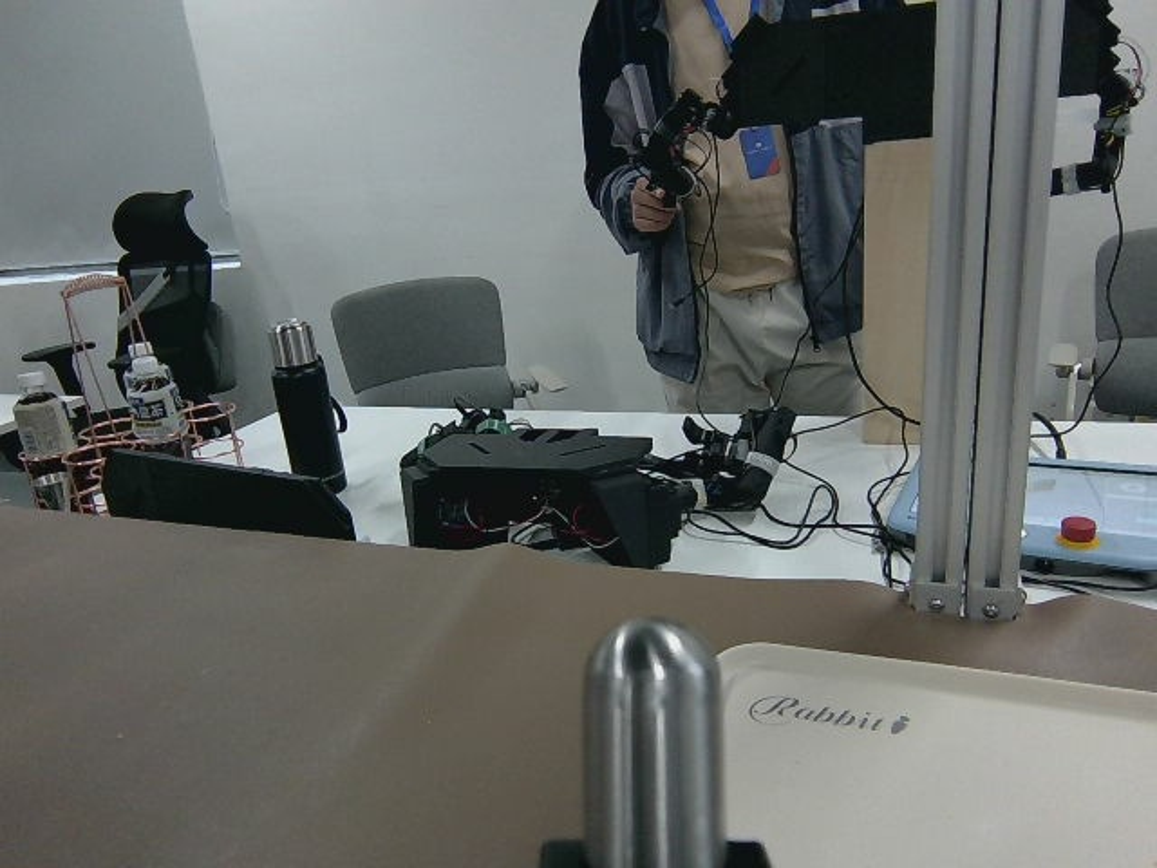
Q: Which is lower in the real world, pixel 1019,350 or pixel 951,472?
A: Pixel 951,472
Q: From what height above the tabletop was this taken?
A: Approximately 12.8 inches
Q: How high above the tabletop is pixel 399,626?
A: Approximately 0.0 inches
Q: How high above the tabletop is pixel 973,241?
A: Approximately 9.7 inches
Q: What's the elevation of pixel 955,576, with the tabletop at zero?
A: Approximately 1.1 inches
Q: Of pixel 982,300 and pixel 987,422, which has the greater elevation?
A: Pixel 982,300
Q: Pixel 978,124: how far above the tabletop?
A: Approximately 12.2 inches
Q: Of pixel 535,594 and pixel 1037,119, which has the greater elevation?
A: Pixel 1037,119
